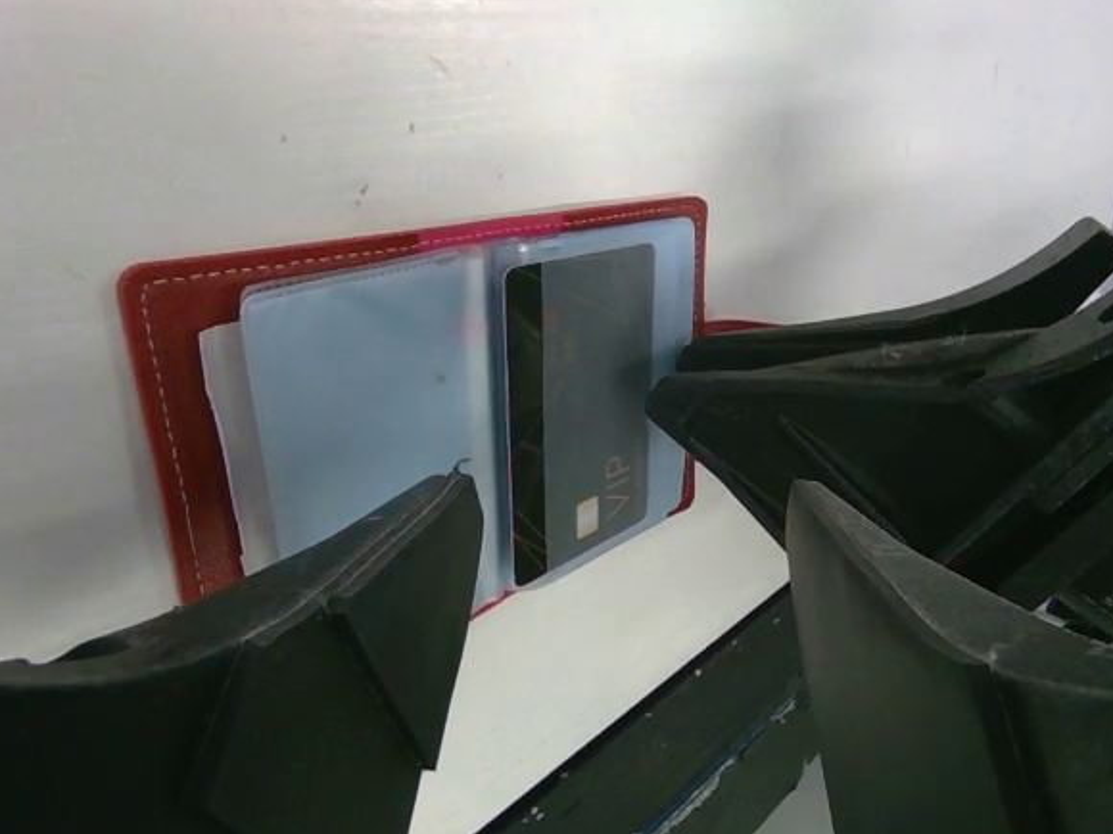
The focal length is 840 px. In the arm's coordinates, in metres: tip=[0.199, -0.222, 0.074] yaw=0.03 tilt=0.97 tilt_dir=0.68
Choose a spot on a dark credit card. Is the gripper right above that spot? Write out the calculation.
Dark credit card: at (584, 401)
Where the gripper would land: (427, 408)
Error right in the image ≈ 0.047 m
Error up in the image ≈ -0.011 m
Image right, in the arm's axes = (cos(yaw), sin(yaw)) = (cos(0.03), sin(0.03)) = (1.000, 0.030)
Image up, in the arm's axes = (-sin(yaw), cos(yaw)) = (-0.030, 1.000)
Move = error right × image right + error up × image up = 0.047 × (1.000, 0.030) + (-0.011) × (-0.030, 1.000) = (0.047, -0.010) m
Goal = tip + move = (0.199, -0.222) + (0.047, -0.010) = (0.246, -0.232) m
Length of the move = √(0.047² + (-0.010)²) = 0.048 m
Lined up (within 0.02 m)? 0.048 ≥ 0.02, so no
